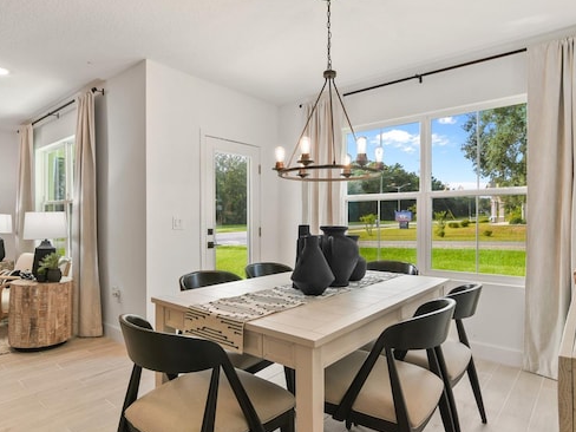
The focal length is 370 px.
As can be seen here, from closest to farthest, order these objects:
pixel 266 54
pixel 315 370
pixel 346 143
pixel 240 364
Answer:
pixel 315 370 → pixel 240 364 → pixel 266 54 → pixel 346 143

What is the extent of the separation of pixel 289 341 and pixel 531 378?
2.47 m

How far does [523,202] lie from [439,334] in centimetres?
219

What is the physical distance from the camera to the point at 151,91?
3.36m

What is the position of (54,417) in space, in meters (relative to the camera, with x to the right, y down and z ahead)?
(-1.42, 1.23, 2.17)

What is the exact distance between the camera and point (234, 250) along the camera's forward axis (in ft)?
13.7

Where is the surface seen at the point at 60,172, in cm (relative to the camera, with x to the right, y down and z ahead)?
(-311, -59, 496)

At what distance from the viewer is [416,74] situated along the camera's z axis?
3.59 m

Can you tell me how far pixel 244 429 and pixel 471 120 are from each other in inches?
128

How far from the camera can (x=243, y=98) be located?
428 cm

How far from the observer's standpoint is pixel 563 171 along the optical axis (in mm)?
2811

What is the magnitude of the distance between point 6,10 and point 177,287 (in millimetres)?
2509

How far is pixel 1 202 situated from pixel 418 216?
20.2 ft

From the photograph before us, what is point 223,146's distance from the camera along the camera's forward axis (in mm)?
4041

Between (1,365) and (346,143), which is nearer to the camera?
(1,365)

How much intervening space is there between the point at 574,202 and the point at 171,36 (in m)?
3.25

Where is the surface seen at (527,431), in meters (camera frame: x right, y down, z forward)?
(1.35, 1.22, 2.11)

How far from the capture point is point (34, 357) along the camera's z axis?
313cm

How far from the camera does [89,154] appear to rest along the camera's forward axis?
12.5 ft

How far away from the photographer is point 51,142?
4850 millimetres

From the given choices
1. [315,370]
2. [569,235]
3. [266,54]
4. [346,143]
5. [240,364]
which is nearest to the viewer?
[315,370]

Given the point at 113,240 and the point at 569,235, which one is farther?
the point at 113,240
